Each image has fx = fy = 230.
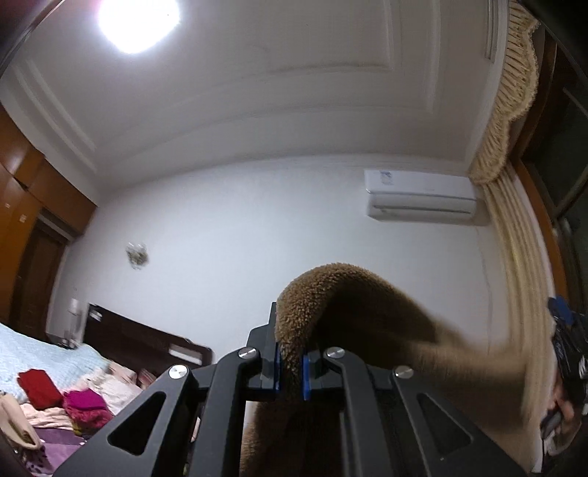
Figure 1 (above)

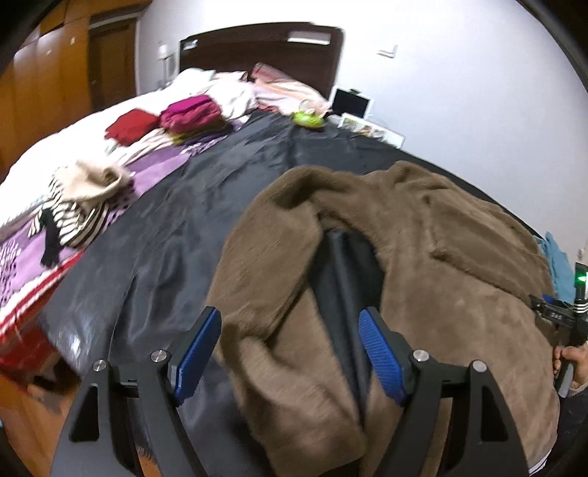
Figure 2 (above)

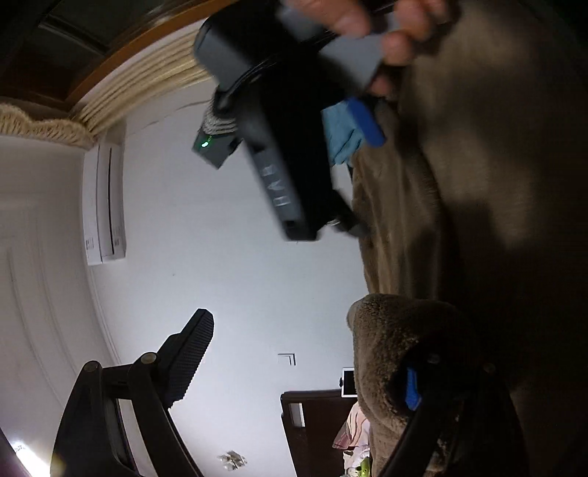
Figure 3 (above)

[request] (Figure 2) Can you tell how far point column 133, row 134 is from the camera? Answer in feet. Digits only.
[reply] 2.4
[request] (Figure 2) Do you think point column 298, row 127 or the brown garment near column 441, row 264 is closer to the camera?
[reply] brown garment near column 441, row 264
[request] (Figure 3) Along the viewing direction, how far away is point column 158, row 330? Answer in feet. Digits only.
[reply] 4.3
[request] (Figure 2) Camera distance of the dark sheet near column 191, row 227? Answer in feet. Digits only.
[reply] 0.8
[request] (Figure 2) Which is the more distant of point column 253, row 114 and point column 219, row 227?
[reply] point column 253, row 114
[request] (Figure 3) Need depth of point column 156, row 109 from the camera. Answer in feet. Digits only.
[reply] 3.6
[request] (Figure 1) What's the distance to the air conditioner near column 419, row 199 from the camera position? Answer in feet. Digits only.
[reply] 4.2
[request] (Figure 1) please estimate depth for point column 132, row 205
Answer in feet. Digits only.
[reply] 7.4
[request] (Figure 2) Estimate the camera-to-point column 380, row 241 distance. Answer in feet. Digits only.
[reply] 0.8
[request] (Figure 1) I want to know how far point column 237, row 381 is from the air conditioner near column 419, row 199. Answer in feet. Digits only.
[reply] 5.0
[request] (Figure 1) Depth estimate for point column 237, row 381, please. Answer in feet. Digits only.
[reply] 0.2
